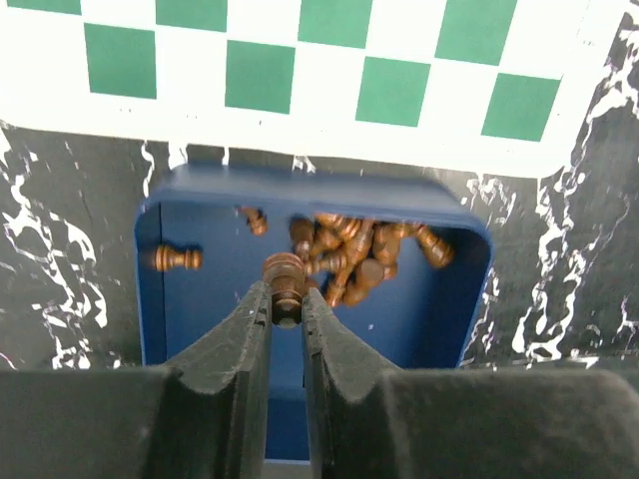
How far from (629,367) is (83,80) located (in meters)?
0.43

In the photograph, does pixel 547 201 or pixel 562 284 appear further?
pixel 562 284

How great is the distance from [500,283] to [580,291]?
60 millimetres

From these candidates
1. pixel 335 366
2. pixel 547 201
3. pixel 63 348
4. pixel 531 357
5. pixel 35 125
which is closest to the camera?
pixel 335 366

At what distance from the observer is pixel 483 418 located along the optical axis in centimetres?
3.2

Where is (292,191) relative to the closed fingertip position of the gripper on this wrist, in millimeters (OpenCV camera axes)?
(-3, -44, 72)

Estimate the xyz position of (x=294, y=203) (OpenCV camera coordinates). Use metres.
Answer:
(-0.012, -0.017, 0.208)

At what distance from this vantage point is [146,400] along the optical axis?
34 mm

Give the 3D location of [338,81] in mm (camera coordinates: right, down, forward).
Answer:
(10, -86, 237)

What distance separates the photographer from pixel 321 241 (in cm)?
26.2

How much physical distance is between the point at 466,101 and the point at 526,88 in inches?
1.31

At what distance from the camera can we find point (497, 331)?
323 millimetres

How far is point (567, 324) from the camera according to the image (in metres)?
0.32

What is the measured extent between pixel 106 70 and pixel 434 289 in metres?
0.24

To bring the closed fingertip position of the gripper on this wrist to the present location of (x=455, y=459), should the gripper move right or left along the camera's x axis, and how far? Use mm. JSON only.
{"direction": "right", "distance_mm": 21}

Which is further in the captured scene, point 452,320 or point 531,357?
point 531,357

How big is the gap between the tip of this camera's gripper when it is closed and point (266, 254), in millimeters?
133

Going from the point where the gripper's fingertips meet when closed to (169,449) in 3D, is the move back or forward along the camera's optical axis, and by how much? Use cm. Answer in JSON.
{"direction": "back", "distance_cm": 10.9}

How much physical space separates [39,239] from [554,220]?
1.087 ft

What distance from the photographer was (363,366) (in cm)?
7.9

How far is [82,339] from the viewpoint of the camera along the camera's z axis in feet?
0.99

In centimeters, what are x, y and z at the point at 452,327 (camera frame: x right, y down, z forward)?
(8.0, 5.4, 26.6)

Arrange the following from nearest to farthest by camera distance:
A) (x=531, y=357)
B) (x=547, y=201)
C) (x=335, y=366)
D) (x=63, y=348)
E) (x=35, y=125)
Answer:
(x=335, y=366) → (x=35, y=125) → (x=547, y=201) → (x=63, y=348) → (x=531, y=357)

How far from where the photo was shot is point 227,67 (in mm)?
229

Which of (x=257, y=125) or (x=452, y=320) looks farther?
(x=452, y=320)

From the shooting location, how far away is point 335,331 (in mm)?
100

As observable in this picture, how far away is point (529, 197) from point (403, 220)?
0.11 meters
